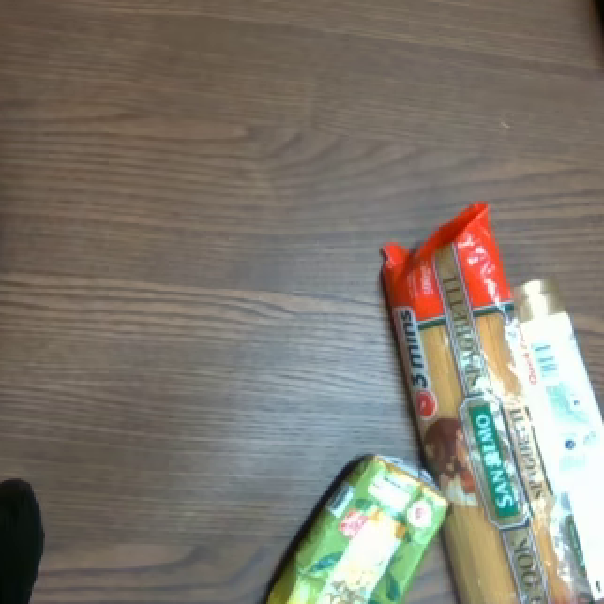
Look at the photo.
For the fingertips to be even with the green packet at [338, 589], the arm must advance 17.0 cm.
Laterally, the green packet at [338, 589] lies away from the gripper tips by 0.6 cm left.
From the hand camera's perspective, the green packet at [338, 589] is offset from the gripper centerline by 23.2 cm down.
